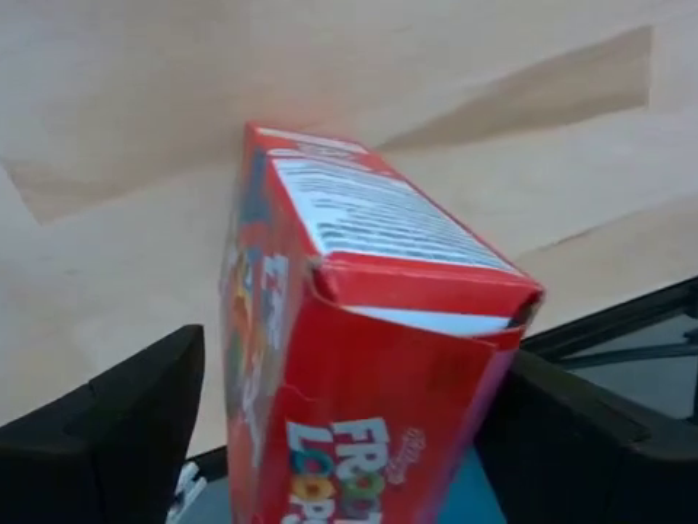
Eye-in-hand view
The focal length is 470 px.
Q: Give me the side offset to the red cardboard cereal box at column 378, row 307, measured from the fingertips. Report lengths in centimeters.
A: 0.3 centimeters to the right
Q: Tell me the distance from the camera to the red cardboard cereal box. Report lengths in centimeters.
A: 6.7 centimeters
